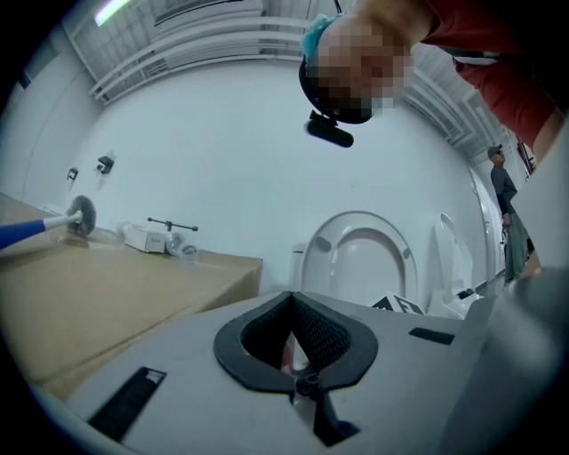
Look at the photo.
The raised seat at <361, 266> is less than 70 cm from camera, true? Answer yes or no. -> Yes.
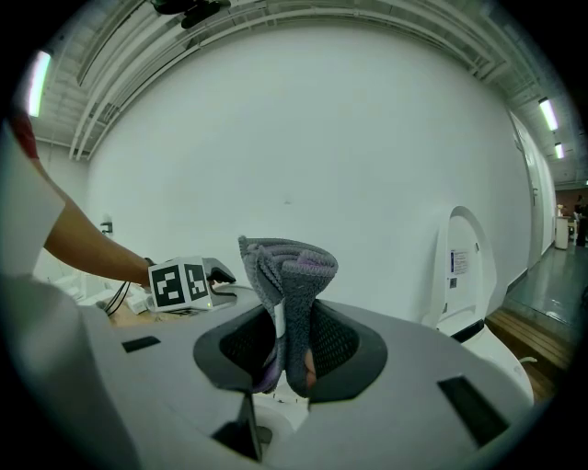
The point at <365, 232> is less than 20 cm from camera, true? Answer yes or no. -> No.
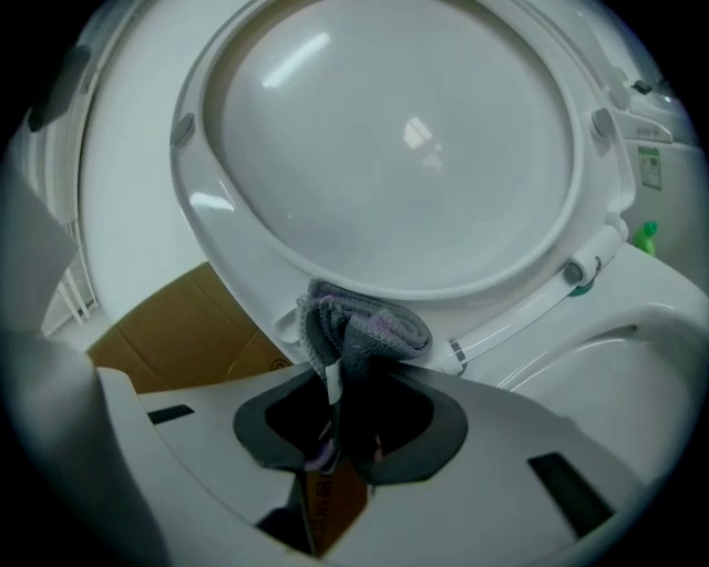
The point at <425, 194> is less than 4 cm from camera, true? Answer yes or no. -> No.
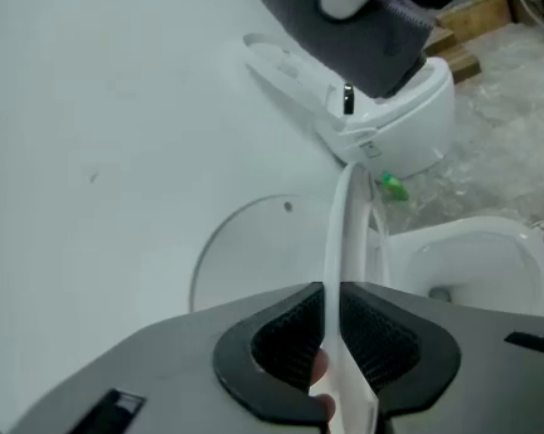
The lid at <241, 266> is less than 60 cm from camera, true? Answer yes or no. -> Yes.
